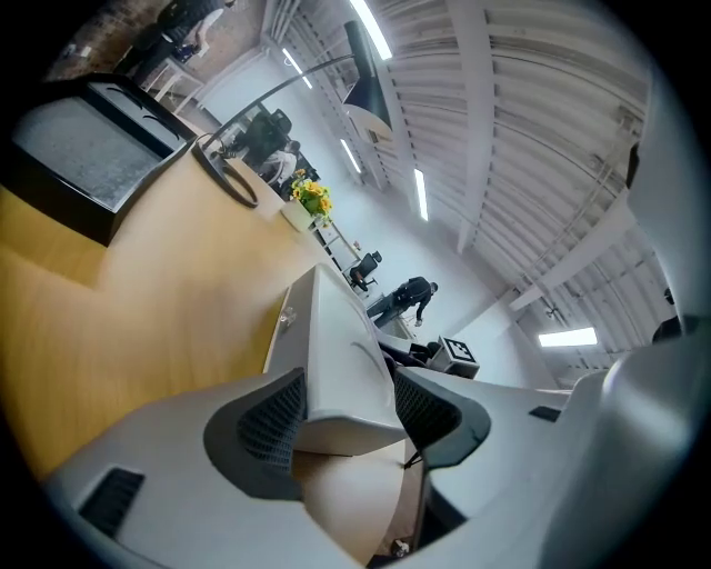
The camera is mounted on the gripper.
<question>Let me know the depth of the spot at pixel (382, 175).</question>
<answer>About 4.57 m.</answer>
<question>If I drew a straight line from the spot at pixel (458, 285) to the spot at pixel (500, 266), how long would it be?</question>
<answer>About 0.98 m.</answer>
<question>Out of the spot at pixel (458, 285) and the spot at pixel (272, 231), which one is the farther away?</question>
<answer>The spot at pixel (458, 285).</answer>
